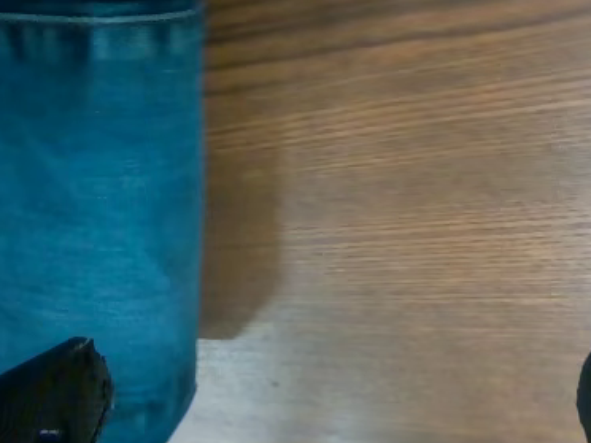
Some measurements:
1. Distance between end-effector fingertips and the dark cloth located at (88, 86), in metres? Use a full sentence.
The separation between the fingertips and the dark cloth located at (88, 86) measures 0.118 m.
